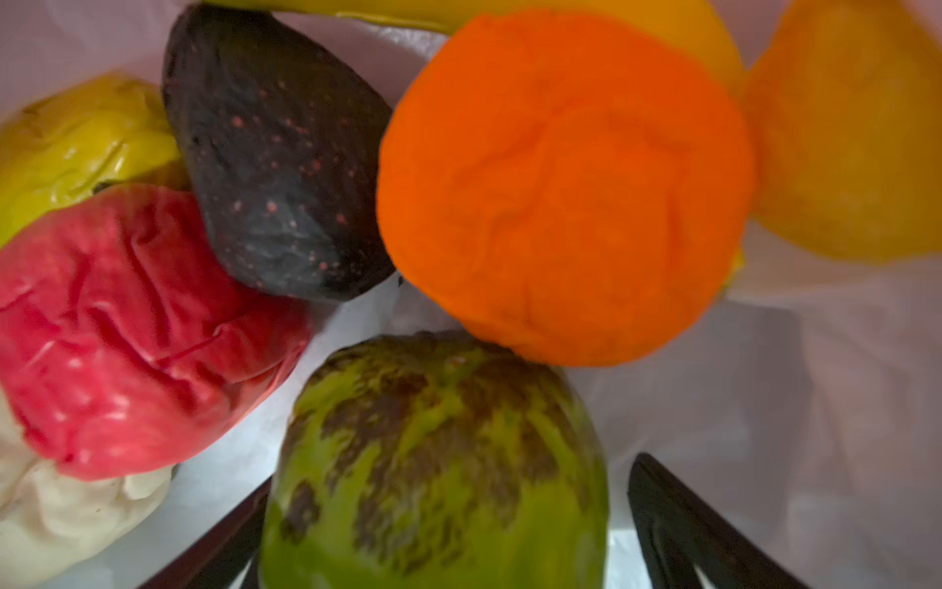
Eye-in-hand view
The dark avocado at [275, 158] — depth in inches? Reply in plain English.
From the lens, the dark avocado at [275, 158] is about 2.9 inches away.
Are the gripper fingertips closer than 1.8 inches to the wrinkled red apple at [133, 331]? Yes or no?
No.
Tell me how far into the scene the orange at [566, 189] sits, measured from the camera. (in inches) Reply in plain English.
Along the camera's viewing axis, the orange at [566, 189] is 2.2 inches out.
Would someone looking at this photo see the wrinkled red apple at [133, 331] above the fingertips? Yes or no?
Yes.
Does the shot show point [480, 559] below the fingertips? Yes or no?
Yes.
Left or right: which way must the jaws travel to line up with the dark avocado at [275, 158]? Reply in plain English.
To line up with the dark avocado at [275, 158], the gripper must shift left.
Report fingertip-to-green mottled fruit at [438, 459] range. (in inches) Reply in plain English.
Measured from the fingertips, the green mottled fruit at [438, 459] is 1.7 inches away.
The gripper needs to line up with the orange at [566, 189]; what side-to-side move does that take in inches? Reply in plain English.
The off-center distance of the orange at [566, 189] from the gripper centerline is 0.7 inches right.
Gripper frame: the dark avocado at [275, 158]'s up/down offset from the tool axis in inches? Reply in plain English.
The up/down offset of the dark avocado at [275, 158] from the tool axis, in the end effector's frame, is 3.1 inches up.
